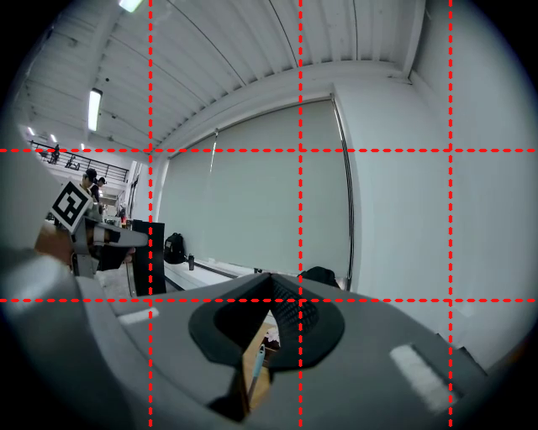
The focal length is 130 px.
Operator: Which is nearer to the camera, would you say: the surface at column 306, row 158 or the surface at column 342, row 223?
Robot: The surface at column 342, row 223
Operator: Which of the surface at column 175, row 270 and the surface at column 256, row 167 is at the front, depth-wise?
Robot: The surface at column 256, row 167
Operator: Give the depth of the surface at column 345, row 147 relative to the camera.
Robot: 104.0 cm
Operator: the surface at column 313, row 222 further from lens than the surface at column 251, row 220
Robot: No
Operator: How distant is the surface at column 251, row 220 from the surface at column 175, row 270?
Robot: 151.8 cm
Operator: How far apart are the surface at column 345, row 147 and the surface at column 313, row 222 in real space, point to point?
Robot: 78.9 cm
